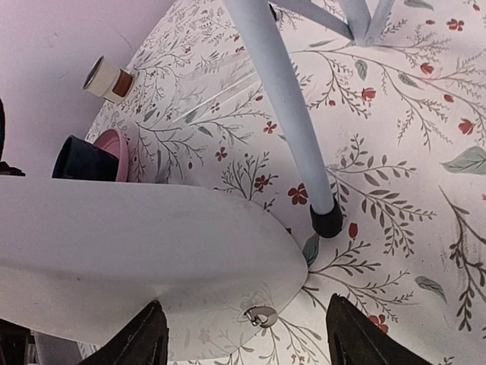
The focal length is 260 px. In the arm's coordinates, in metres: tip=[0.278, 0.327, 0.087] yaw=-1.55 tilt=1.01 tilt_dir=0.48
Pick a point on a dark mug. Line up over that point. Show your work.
Dark mug: at (80, 160)
Where the gripper would land: (316, 300)
Error right in the image ≈ -0.263 m
Error up in the image ≈ 0.159 m
Image right, in the arm's axes = (cos(yaw), sin(yaw)) = (cos(-1.55), sin(-1.55)) = (0.021, -1.000)
Image up, in the arm's axes = (-sin(yaw), cos(yaw)) = (1.000, 0.021)
Move = error right * image right + error up * image up = -0.263 * (0.021, -1.000) + 0.159 * (1.000, 0.021) = (0.153, 0.266) m
New position = tip + move = (0.278, 0.327) + (0.153, 0.266) = (0.431, 0.593) m
Distance to move = sqrt(0.153^2 + 0.266^2) = 0.307 m
Lined up before the move (within 0.02 m)? 0.307 >= 0.02, so no
